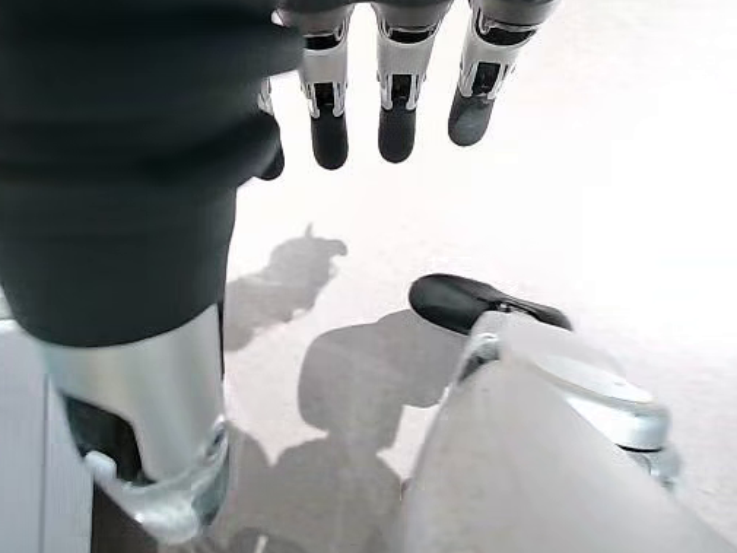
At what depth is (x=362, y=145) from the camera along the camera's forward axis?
0.697m

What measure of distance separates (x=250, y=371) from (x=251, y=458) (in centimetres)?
14.2

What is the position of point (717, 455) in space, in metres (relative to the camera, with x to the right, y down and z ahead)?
(0.416, 0.214, 0.539)

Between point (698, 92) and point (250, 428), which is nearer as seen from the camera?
point (698, 92)

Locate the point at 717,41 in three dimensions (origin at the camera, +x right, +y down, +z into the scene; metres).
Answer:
(0.419, -0.283, 0.526)

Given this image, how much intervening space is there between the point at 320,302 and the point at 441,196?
253mm

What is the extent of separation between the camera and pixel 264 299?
2.461 ft

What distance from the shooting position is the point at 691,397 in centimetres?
54.1

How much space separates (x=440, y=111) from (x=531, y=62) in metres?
0.137

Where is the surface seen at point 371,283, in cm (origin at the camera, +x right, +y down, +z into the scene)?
(0.4, 1.3, 68.9)

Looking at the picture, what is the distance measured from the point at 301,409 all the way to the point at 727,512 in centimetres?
57.1

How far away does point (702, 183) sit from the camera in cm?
53.6

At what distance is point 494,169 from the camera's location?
61.8 centimetres

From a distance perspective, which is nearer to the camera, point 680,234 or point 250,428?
point 680,234

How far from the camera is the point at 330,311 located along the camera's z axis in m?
0.712

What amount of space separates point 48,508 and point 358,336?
460 mm

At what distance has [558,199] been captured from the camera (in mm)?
590

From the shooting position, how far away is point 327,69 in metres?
0.135

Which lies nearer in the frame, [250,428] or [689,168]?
[689,168]

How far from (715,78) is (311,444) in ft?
2.439

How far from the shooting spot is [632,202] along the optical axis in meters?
0.560
